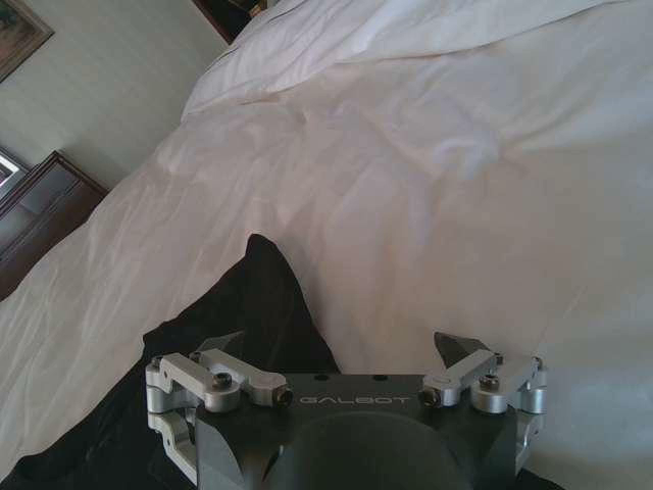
What is the depth value of the spot at pixel (554, 117)?
1: 26.6 cm
2: 13.3 cm
1

Estimate the camera's range to the spot at pixel (67, 226).
1: 140.5 cm
2: 264.8 cm
3: 499.0 cm
4: 74.5 cm
2

Need to know the nearer one: the spot at pixel (458, 327) or the spot at pixel (217, 290).
1: the spot at pixel (458, 327)
2: the spot at pixel (217, 290)
1

How far does the camera sit from the spot at pixel (138, 38)?
1: 303.2 cm
2: 172.2 cm
1

